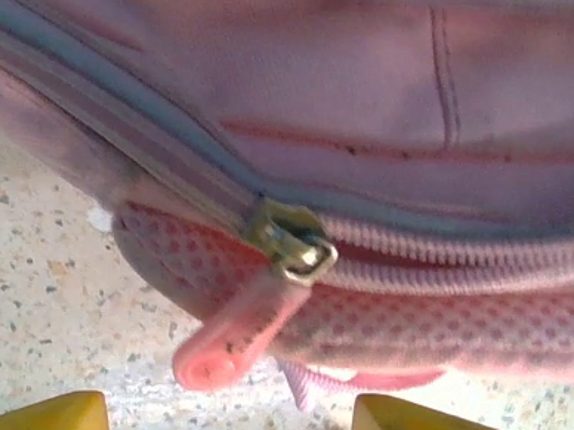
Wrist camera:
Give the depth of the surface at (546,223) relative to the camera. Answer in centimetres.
10.5 centimetres
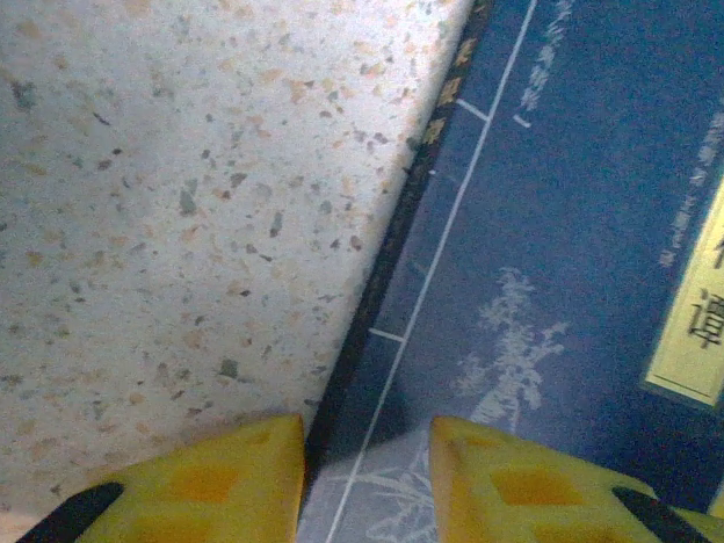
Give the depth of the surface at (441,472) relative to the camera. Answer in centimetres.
7.6 centimetres
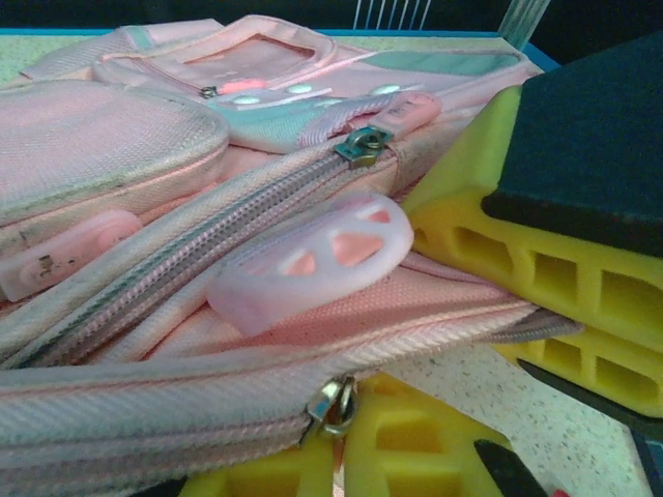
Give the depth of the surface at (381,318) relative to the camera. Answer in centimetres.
6.7 centimetres
